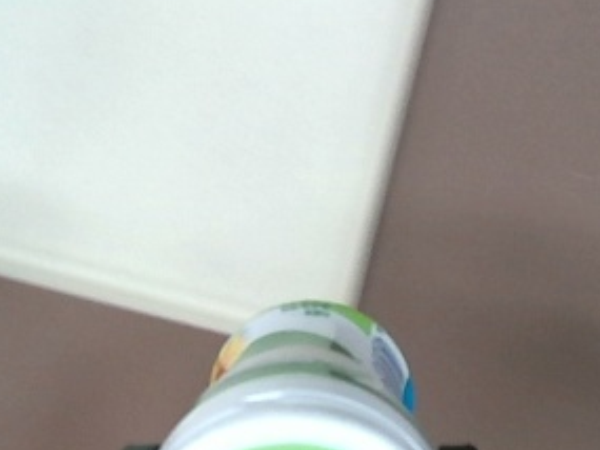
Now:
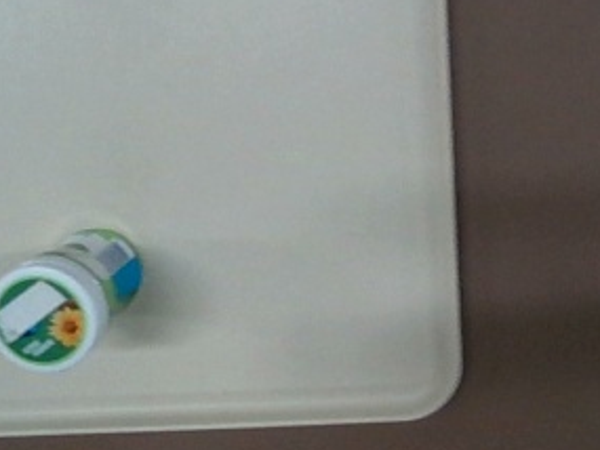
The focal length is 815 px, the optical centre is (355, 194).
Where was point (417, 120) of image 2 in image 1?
[377, 72]
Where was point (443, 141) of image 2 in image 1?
[395, 99]
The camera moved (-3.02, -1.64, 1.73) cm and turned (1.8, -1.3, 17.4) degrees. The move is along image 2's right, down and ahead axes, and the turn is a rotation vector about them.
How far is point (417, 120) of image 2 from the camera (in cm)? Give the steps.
Same point in image 1: (377, 72)
Lens distortion: small
With the camera's turn undone = (377, 72) rotated by (-1.8, 1.3, -17.4) degrees = (362, 94)
Disparity in x = 362 - 417 = -55 px
Pixels from centre = 362 - 355 = 7 px
Depth = (focal length * move right - pixels from centre * move ahead) / disparity = (815 * (-3.02) - 7 * 1.73) / (-55) = (-2461.3 - 12.11) / (-55) = -2473.41 / (-55) = 45.0 cm
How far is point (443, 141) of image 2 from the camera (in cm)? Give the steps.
Same point in image 1: (395, 99)
Lens distortion: small
With the camera's turn undone = (395, 99) rotated by (-1.8, 1.3, -17.4) degrees = (387, 114)
Disparity in x = 387 - 443 = -56 px
Pixels from centre = 387 - 355 = 32 px
Depth = (focal length * move right - pixels from centre * move ahead) / disparity = (815 * (-3.02) - 32 * 1.73) / (-56) = (-2461.3 - 55.36) / (-56) = -2516.66 / (-56) = 44.9 cm
